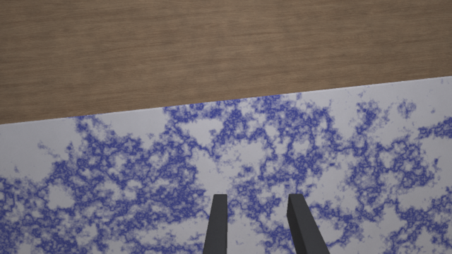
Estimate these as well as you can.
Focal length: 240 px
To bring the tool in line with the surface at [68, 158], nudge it left.
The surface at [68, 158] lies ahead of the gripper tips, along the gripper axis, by 17.2 cm.
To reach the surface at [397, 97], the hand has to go right.
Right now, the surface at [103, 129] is 26.5 cm from the gripper tips.
